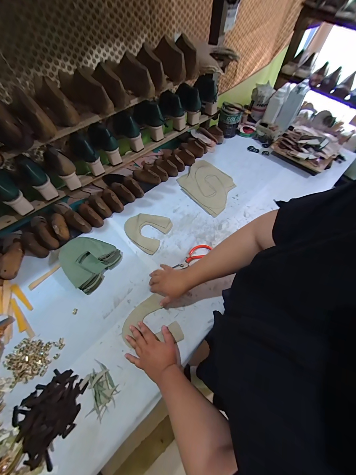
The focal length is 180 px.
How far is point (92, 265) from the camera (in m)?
0.598
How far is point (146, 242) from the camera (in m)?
0.702
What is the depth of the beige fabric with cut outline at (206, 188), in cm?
80.8
